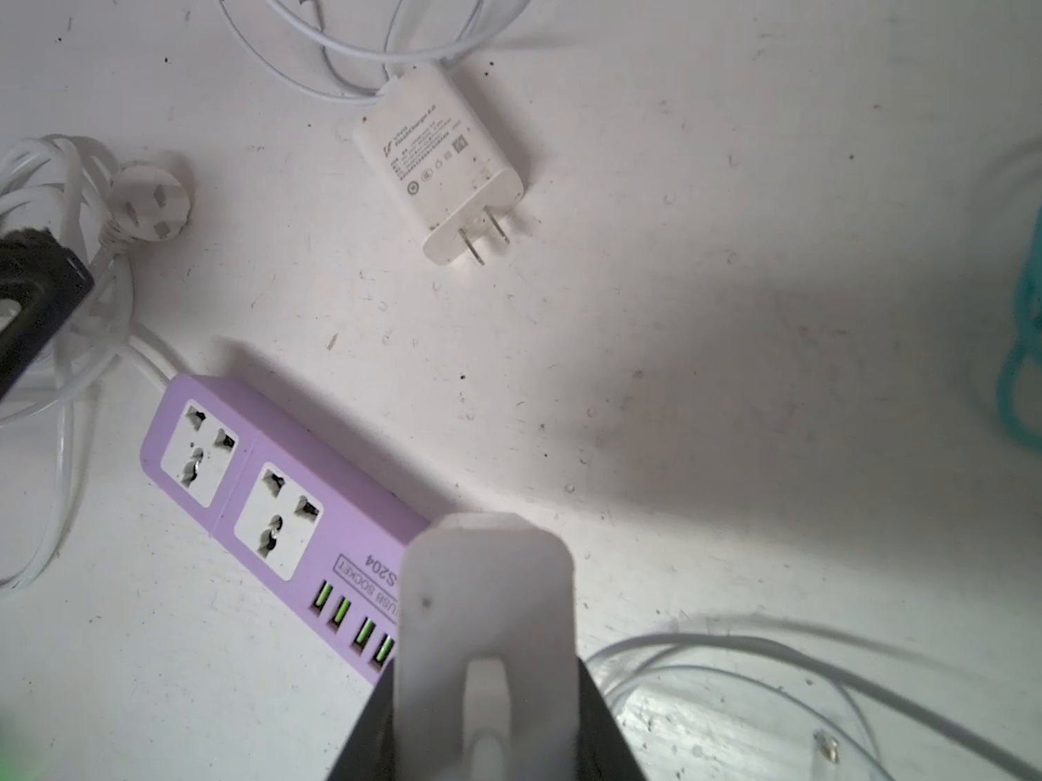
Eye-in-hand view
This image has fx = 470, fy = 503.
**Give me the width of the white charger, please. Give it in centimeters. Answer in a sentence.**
The width of the white charger is 4.3cm.

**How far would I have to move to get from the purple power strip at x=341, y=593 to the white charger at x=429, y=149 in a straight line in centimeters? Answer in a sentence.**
A string stretched from the purple power strip at x=341, y=593 to the white charger at x=429, y=149 would measure 16.4cm.

